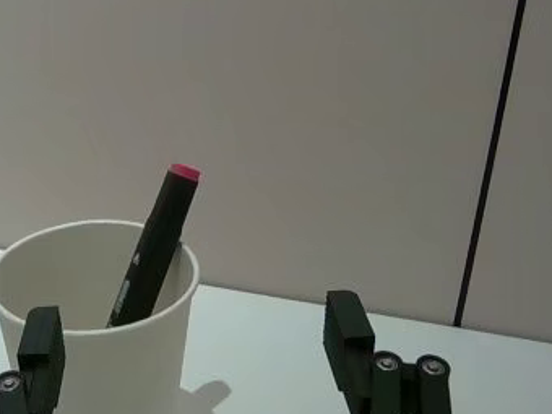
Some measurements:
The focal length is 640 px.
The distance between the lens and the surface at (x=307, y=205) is 42.8 cm.
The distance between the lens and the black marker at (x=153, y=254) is 28.0 cm.
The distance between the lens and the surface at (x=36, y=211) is 46.0 cm.
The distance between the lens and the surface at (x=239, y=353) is 40.5 cm.
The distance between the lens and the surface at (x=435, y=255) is 43.2 cm.
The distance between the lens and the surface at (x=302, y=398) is 37.9 cm.
